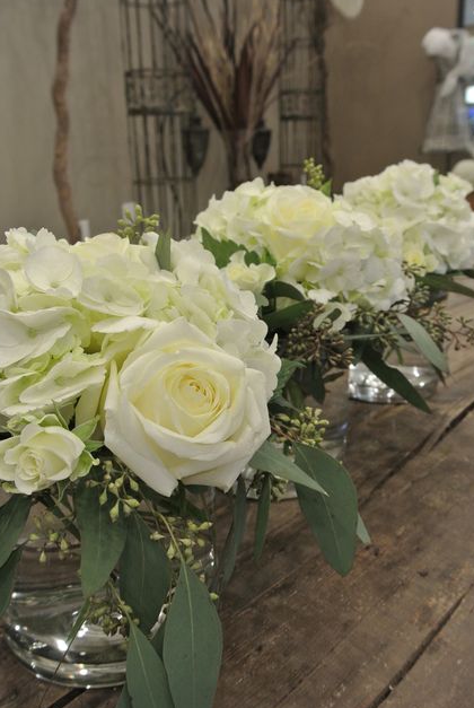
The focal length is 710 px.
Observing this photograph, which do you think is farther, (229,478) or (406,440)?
(406,440)

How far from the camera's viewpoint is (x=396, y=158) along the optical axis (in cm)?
519

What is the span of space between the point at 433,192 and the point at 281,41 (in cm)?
398

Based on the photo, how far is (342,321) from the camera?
0.76 metres

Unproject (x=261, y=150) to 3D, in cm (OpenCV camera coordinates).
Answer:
(15, -122, 421)

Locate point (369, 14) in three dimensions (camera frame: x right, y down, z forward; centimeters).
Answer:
(94, -242, 497)

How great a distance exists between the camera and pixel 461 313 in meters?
1.73

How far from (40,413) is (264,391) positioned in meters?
0.14

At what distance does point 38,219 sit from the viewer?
330 centimetres

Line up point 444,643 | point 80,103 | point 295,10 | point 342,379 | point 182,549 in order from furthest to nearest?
1. point 295,10
2. point 80,103
3. point 342,379
4. point 444,643
5. point 182,549

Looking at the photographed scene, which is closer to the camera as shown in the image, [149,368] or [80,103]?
[149,368]

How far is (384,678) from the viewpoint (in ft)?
1.87

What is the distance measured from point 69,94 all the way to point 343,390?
9.48ft

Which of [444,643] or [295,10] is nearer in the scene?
[444,643]

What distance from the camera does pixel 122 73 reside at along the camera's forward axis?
3.54 m

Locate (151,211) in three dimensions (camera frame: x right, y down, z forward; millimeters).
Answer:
(-456, -761, 3756)

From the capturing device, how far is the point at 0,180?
10.1 ft

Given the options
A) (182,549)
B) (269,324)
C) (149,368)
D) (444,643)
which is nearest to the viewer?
(149,368)

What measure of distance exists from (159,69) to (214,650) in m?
3.46

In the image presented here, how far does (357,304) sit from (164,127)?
3147mm

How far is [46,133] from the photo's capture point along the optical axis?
127 inches

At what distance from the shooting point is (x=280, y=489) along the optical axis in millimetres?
541

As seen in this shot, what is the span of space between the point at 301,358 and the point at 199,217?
0.85ft
